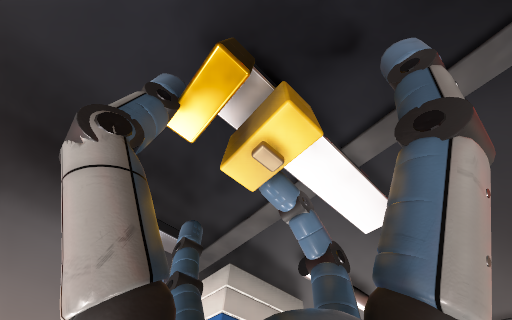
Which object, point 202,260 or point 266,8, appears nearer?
point 266,8

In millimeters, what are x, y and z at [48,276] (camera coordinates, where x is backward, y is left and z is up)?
(-309, 313, -176)

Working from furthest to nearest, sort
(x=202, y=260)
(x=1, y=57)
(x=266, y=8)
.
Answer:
(x=202, y=260) → (x=1, y=57) → (x=266, y=8)

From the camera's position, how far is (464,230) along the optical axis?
0.128ft

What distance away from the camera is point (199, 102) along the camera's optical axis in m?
0.09

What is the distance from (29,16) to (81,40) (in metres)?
0.03

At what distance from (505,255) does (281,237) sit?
0.809ft

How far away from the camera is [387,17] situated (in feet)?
0.38

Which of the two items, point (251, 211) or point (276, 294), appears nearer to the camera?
point (251, 211)

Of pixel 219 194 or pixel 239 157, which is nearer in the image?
pixel 239 157

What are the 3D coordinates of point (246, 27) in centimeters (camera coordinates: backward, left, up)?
(-12.1, 0.6, 7.9)

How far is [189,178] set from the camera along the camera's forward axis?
0.617 ft

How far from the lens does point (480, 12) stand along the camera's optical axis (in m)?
0.11

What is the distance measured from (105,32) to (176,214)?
0.537ft

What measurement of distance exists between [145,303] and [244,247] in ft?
0.71

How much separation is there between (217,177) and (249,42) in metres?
0.11

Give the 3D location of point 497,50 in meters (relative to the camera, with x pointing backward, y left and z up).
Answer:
(-0.116, -0.137, 0.062)

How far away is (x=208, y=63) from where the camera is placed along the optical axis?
0.277 feet

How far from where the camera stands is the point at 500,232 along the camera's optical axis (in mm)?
206

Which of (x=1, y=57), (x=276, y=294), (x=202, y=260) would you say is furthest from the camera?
(x=276, y=294)

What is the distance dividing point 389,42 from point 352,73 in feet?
0.08

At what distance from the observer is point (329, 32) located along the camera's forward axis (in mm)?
121

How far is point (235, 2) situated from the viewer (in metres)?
0.12
